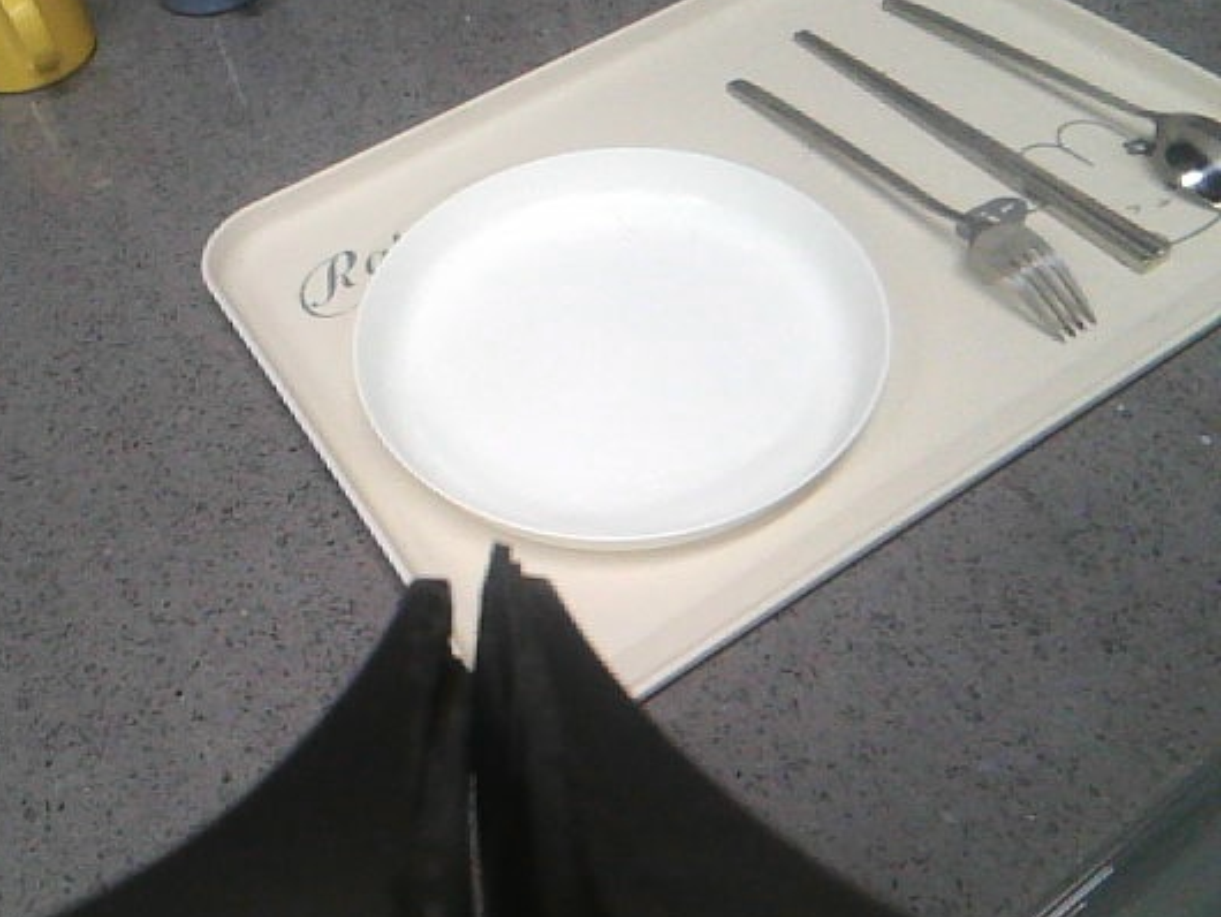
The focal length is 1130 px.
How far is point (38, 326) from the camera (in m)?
0.457
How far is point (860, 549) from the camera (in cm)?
34.1
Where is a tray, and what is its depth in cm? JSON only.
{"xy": [982, 383], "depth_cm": 38.1}
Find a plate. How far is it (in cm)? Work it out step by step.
Location: (618, 346)
Endpoints: (355, 347), (888, 347)
Size in the image = 888 - 355 = 533 px
Physical size ≈ 18.2 cm
Distance from the camera = focal length * physical size / size in the image = 1130 * 18.2 / 533 = 38.6 cm
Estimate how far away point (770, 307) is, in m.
0.408
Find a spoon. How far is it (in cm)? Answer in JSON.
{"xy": [1182, 150], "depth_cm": 43.0}
